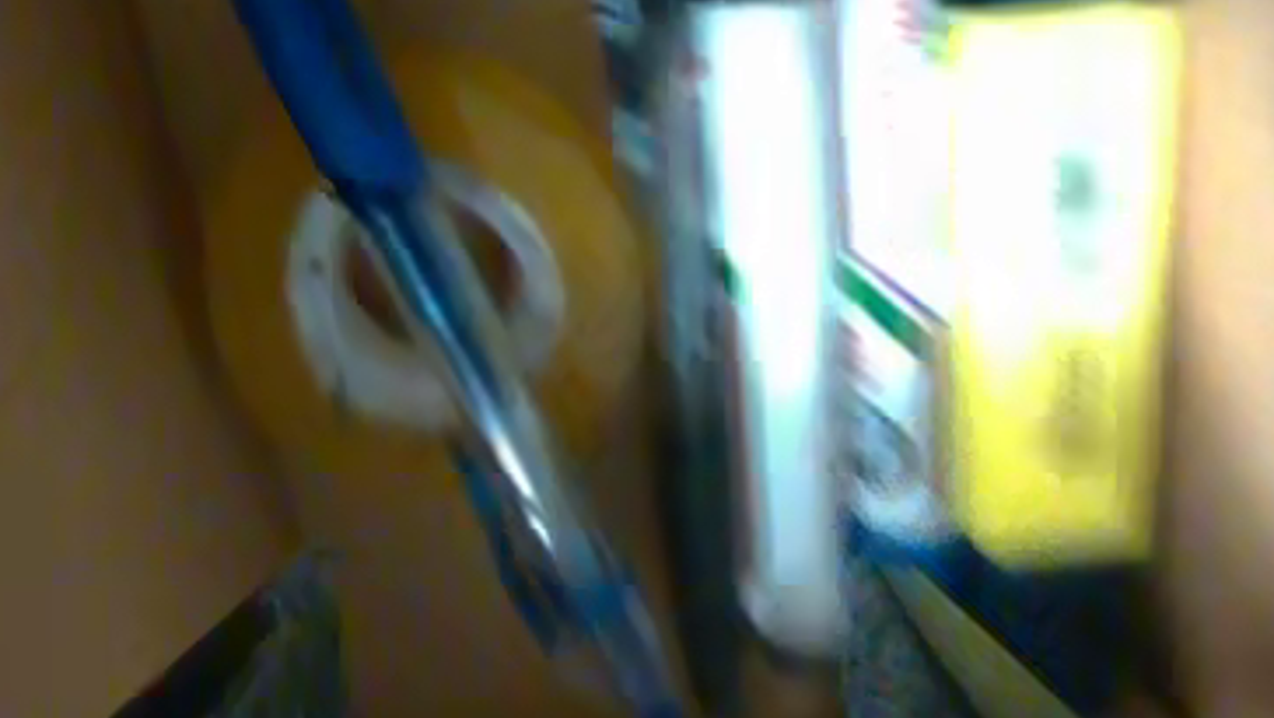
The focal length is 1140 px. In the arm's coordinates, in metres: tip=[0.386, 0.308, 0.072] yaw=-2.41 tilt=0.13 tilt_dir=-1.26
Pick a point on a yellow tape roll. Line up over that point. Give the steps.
Yellow tape roll: at (337, 380)
Going straight down, the gripper lands at: (580, 347)
Offset right in the image ~ -0.032 m
Offset up in the image ~ -0.005 m
Image right, in the arm's axes = (cos(yaw), sin(yaw)) = (cos(-2.41), sin(-2.41)) = (-0.744, -0.668)
Image up, in the arm's axes = (-sin(yaw), cos(yaw)) = (0.668, -0.744)
Move = offset right * image right + offset up * image up = -0.032 * (-0.744, -0.668) + (-0.005) * (0.668, -0.744) = (0.020, 0.025) m
Goal = tip + move = (0.386, 0.308) + (0.020, 0.025) = (0.406, 0.333) m
Length of the move = sqrt(0.020**2 + 0.025**2) = 0.032 m
Lined up to begin with (within 0.02 m)? 0.032 >= 0.02, so no
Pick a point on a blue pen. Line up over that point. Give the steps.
Blue pen: at (568, 586)
Going straight down, the gripper lands at: (580, 347)
Offset right in the image ~ -0.002 m
Offset up in the image ~ -0.032 m
Image right, in the arm's axes = (cos(yaw), sin(yaw)) = (cos(-2.41), sin(-2.41)) = (-0.744, -0.668)
Image up, in the arm's axes = (-sin(yaw), cos(yaw)) = (0.668, -0.744)
Move = offset right * image right + offset up * image up = -0.002 * (-0.744, -0.668) + (-0.032) * (0.668, -0.744) = (-0.020, 0.025) m
Goal = tip + move = (0.386, 0.308) + (-0.020, 0.025) = (0.366, 0.333) m
Length of the move = sqrt((-0.020)**2 + 0.025**2) = 0.032 m
Lined up to begin with (within 0.02 m)? 0.032 >= 0.02, so no
